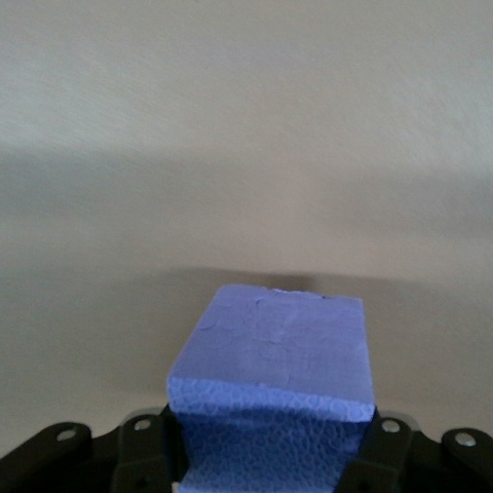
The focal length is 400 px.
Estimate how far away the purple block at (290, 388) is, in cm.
11.7
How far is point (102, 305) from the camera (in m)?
0.212
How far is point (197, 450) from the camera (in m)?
0.123
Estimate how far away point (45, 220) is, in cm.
20.1
